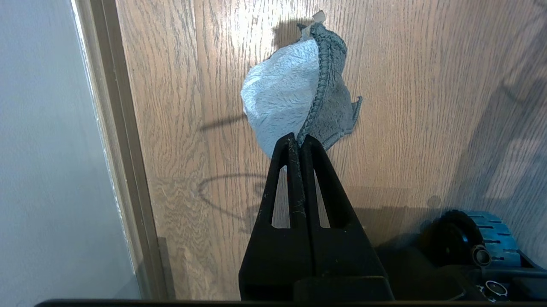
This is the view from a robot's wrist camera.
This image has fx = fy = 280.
Prompt: Tell me how far it is between the point at (393, 189) and the point at (154, 120).
(A) 47.0 cm
(B) 86.0 cm
(C) 25.6 cm
Response: A

Prompt: Distance, the point at (518, 220) to the point at (419, 131)?
(A) 30.3 cm
(B) 45.3 cm
Response: A

Prompt: quick q: the point at (518, 220) under 30 cm from the cam?
(A) No
(B) Yes
Response: A

Prompt: farther from camera: the point at (393, 189) than the point at (30, 77)?
(A) No
(B) Yes
Response: B

